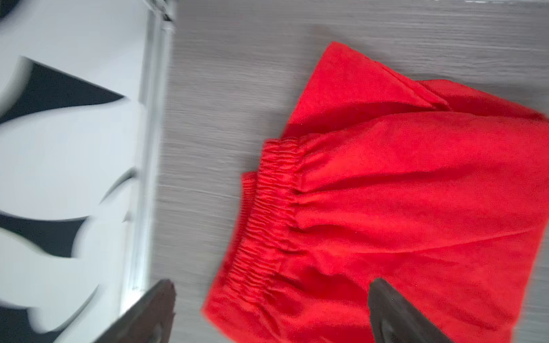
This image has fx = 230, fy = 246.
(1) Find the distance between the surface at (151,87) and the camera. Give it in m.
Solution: 0.280 m
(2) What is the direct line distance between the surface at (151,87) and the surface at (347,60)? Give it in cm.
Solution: 23.7 cm
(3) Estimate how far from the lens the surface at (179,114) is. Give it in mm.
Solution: 272 mm
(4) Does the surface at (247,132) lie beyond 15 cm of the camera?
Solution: yes
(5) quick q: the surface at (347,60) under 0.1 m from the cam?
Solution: no
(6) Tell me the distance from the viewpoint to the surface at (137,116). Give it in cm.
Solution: 28.7 cm
